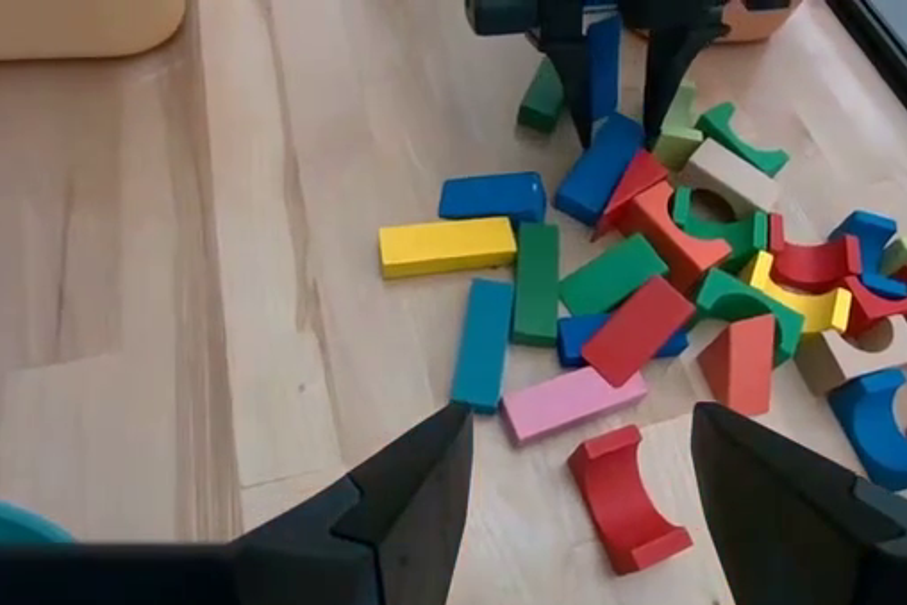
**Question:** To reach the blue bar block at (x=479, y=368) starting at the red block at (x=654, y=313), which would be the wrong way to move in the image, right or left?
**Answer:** right

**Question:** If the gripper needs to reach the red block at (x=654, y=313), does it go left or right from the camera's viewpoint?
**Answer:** right

